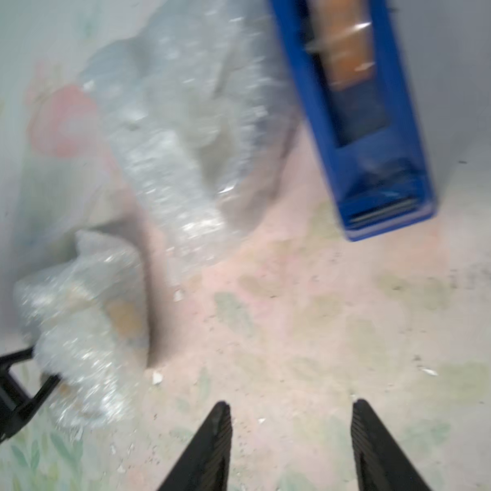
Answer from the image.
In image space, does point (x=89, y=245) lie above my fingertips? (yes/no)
Yes.

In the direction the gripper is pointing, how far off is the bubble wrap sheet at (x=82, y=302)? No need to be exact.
The bubble wrap sheet at (x=82, y=302): 14 centimetres.

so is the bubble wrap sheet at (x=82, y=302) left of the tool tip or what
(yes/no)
Yes.

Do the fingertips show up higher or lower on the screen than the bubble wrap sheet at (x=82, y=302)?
In the picture, the fingertips appear lower than the bubble wrap sheet at (x=82, y=302).

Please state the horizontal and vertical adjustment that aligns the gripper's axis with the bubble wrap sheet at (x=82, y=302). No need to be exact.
Move the gripper 18 centimetres to the left and 6 centimetres down.

